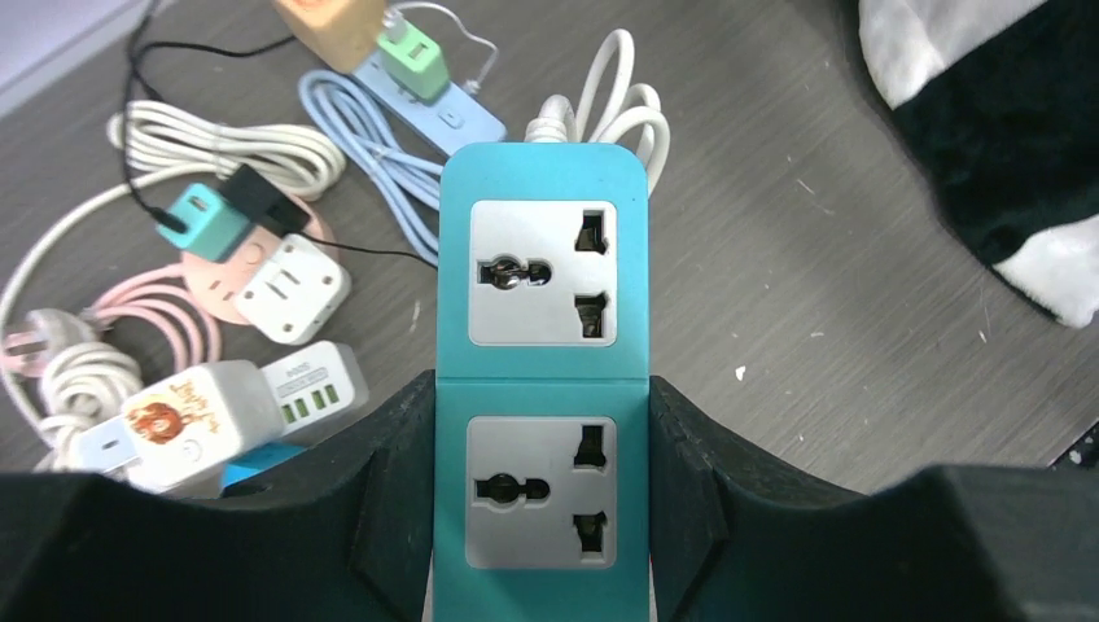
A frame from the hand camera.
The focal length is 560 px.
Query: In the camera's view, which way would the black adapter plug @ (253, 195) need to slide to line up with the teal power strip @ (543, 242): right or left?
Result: Right
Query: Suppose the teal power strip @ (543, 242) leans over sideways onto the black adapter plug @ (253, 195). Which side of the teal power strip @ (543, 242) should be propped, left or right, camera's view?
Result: Left
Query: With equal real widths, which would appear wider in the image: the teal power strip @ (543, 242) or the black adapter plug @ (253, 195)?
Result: The teal power strip
